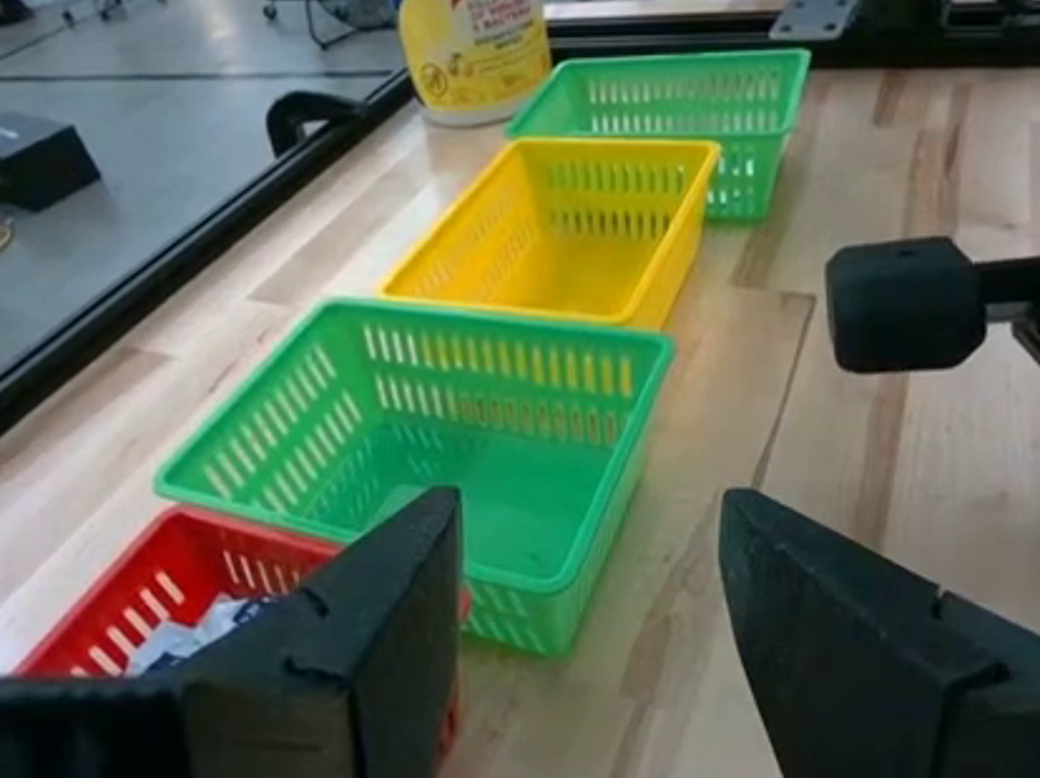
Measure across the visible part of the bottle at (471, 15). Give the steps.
Physical span: about 10.1 cm
Edges: (398, 27), (539, 4)
Span in pixels = sqrt((539 - 398)^2 + (27 - 4)^2) = 143 px
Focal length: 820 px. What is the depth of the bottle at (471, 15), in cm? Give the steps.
Distance = focal length * physical span / span in pixels = 820 * 10.1 / 143 = 57.9 cm
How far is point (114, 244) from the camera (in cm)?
255.9
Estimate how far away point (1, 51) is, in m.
4.68
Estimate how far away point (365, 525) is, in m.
0.32
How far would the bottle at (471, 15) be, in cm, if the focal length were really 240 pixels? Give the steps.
Distance = focal length * physical span / span in pixels = 240 * 10.1 / 143 = 17.0 cm
